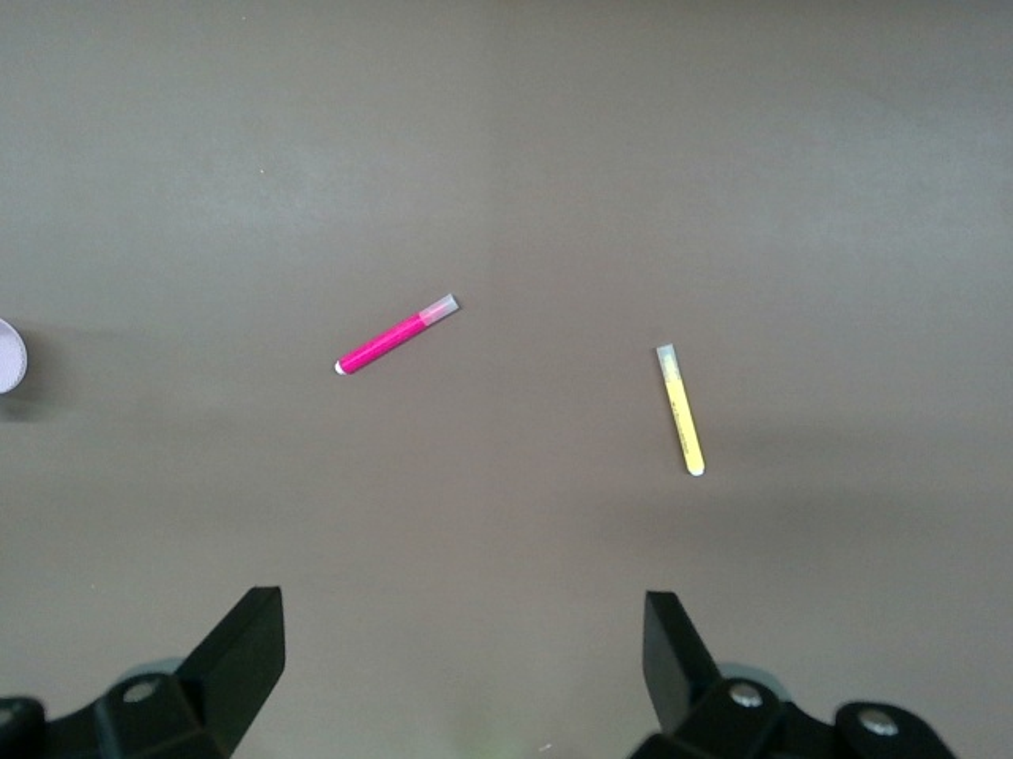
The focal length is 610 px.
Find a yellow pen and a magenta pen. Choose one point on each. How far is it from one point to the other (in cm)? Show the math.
Yellow pen: at (667, 354), depth: about 58.9 cm
Magenta pen: at (445, 307), depth: about 58.6 cm
Gap in the image plane: about 21.7 cm
Depth gap = 58.9 - 58.6 = 0.3 cm
Straight-line distance = sqrt(gap in the image plane^2 + depth gap^2) = sqrt(21.7^2 + 0.3^2) = 21.7 cm
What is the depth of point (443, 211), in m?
0.58
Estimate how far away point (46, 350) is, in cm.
60.4
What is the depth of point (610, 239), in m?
0.58
